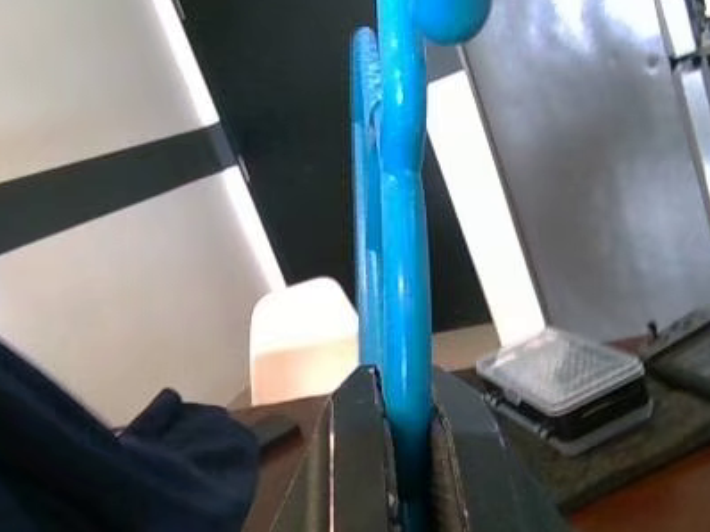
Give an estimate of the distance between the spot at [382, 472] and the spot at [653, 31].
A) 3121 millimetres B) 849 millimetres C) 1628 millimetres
C) 1628 millimetres
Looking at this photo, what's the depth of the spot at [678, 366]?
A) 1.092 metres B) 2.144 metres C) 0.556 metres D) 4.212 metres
C) 0.556 metres
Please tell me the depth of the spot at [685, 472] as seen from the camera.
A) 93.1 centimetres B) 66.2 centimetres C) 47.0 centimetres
C) 47.0 centimetres
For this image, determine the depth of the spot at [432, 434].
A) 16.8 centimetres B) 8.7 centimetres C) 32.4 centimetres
B) 8.7 centimetres
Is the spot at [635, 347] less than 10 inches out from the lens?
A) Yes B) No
B) No
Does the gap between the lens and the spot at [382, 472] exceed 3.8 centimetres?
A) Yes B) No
A) Yes
